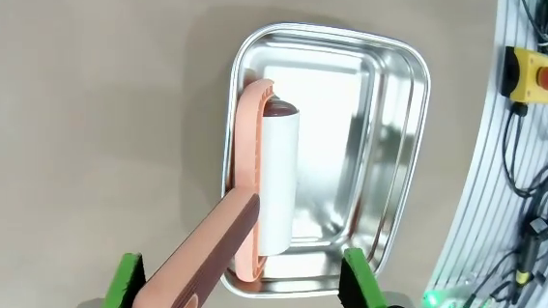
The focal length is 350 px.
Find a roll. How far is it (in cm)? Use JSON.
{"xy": [280, 118], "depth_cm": 20.0}
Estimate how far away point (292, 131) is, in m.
0.207
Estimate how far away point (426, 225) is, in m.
0.309
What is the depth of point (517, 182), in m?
0.487
